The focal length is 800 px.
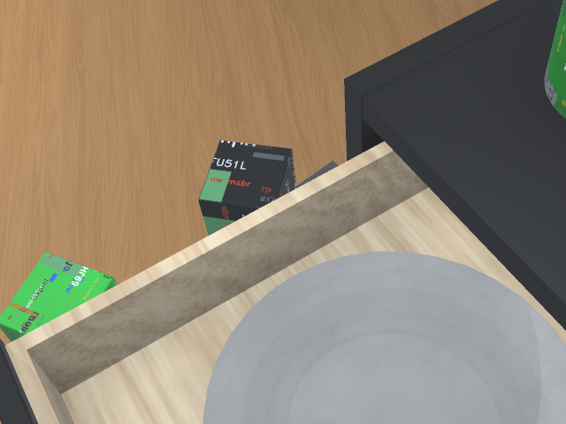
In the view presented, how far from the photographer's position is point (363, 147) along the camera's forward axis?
43.1 centimetres

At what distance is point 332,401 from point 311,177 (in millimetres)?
497

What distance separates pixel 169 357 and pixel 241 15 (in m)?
0.772

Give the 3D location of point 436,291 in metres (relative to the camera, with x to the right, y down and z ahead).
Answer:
(0.078, 0.040, 0.405)

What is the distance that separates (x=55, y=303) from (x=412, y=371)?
32.0cm

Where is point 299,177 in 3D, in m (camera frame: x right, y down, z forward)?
(0.019, -0.041, 0.926)

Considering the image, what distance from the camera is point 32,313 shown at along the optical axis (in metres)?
0.603

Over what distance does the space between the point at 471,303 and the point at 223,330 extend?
0.421ft

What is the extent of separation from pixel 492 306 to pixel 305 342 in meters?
0.094

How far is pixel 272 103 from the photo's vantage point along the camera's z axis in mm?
998

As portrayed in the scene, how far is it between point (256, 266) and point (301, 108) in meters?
0.590

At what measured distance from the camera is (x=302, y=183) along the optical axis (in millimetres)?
864

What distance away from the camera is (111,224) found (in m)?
0.908

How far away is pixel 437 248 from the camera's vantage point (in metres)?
0.438

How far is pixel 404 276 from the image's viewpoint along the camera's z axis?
40.9 cm

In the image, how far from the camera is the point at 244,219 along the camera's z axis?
39.7 cm

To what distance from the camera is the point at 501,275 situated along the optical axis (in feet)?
1.394

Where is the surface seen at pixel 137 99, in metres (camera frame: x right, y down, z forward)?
(-0.188, -0.146, 1.024)
